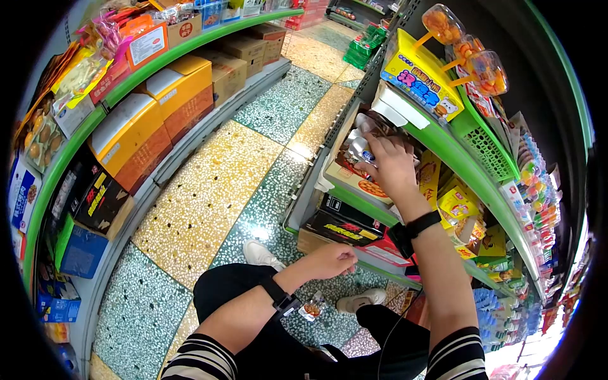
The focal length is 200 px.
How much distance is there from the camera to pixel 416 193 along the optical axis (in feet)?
0.994

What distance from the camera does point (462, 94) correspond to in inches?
7.38

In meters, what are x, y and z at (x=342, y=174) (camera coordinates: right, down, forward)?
(0.088, -0.035, 0.439)

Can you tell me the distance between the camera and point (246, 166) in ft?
3.002

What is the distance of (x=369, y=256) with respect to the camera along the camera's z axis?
729 mm

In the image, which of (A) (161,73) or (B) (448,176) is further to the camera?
(A) (161,73)

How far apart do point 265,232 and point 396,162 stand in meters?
0.650

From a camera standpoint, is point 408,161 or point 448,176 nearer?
point 408,161

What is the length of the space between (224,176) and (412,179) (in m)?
0.792

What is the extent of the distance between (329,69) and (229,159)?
1175mm

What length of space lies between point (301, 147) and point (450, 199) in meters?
0.810

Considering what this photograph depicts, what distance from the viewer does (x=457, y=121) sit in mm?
203

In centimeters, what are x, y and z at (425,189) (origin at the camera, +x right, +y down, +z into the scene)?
(32.5, 0.0, 44.8)

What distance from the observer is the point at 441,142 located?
0.240 meters

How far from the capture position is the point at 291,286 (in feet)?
1.004

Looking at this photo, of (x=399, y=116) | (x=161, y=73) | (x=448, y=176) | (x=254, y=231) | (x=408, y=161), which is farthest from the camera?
(x=254, y=231)

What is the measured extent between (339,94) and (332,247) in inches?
50.40

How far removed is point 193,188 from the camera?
800 millimetres

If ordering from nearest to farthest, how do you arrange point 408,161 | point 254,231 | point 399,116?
point 399,116 < point 408,161 < point 254,231

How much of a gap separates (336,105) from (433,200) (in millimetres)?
1040

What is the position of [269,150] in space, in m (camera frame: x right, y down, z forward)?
(-0.176, -0.206, 0.983)

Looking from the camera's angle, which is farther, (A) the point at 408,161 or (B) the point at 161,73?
(B) the point at 161,73

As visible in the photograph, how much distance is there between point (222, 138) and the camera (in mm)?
934
